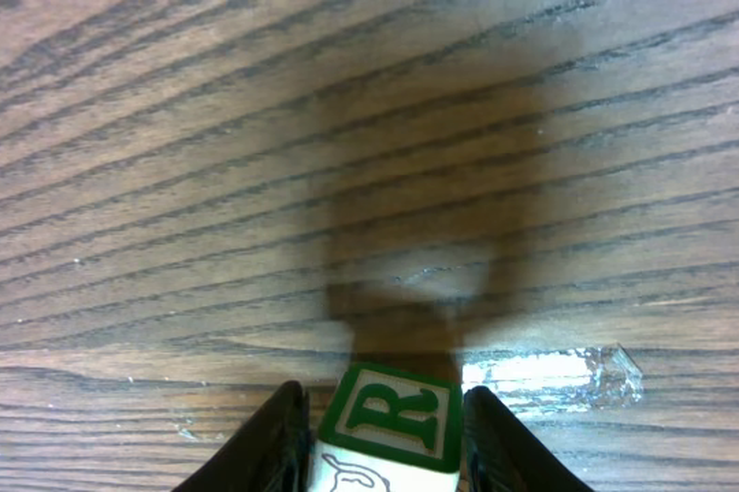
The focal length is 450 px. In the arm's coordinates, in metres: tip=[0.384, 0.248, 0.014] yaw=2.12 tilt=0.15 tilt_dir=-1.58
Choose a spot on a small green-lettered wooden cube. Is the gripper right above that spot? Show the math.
Small green-lettered wooden cube: at (387, 448)
Where the gripper would land: (396, 407)
Offset right in the image ~ 0.000 m
Offset up in the image ~ 0.004 m
Image right, in the arm's axes = (cos(yaw), sin(yaw)) = (cos(2.12), sin(2.12)) = (-0.522, 0.853)
Image up, in the arm's axes = (-sin(yaw), cos(yaw)) = (-0.853, -0.522)
Move = offset right * image right + offset up * image up = 0.000 * (-0.522, 0.853) + 0.004 * (-0.853, -0.522) = (-0.003, -0.002) m
Goal = tip + move = (0.384, 0.248) + (-0.003, -0.002) = (0.381, 0.246) m
Length of the move = sqrt((-0.003)**2 + (-0.002)**2) = 0.004 m
Lined up (within 0.02 m)? 0.004 < 0.02, so yes
